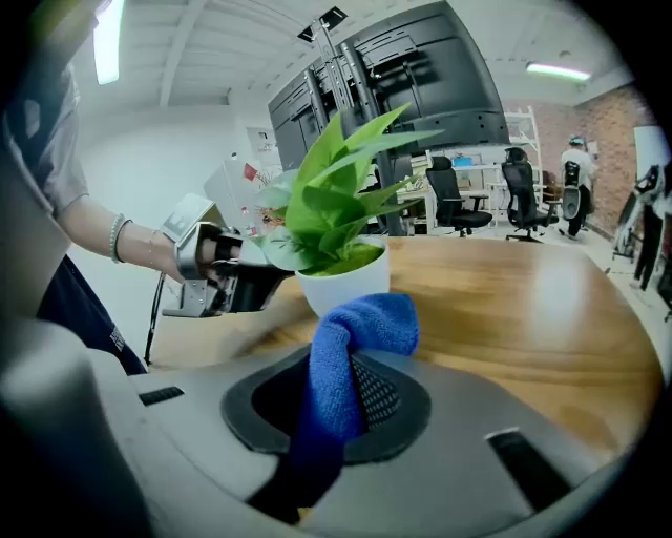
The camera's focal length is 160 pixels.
Q: Give the pixel coordinates of the blue microfibre cloth.
A: <362, 326>
